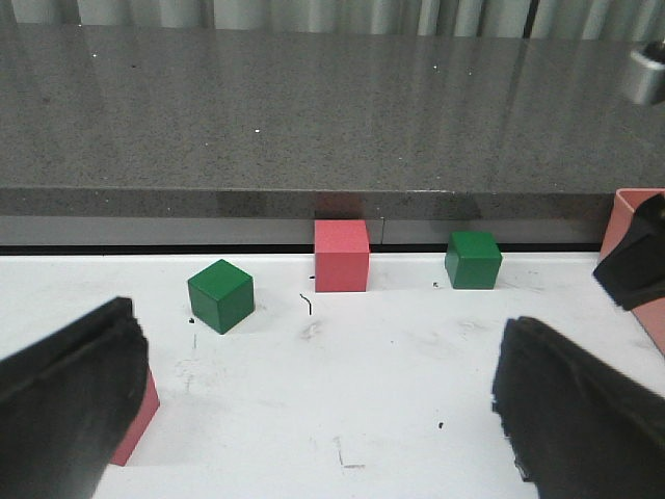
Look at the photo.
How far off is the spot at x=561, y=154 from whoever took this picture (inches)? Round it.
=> 27
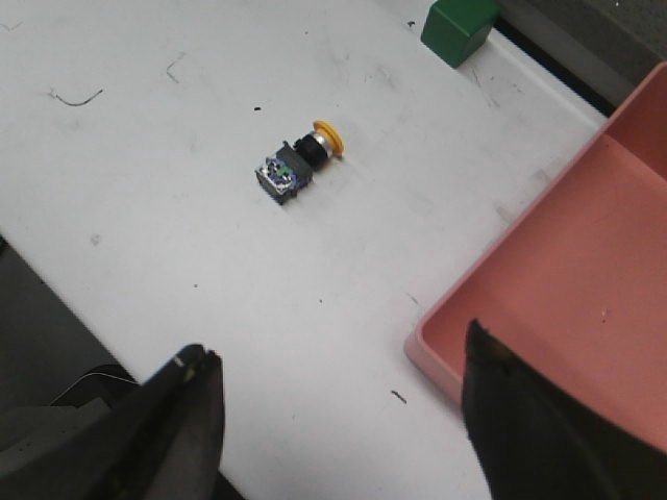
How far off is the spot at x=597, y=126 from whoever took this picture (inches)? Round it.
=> 20
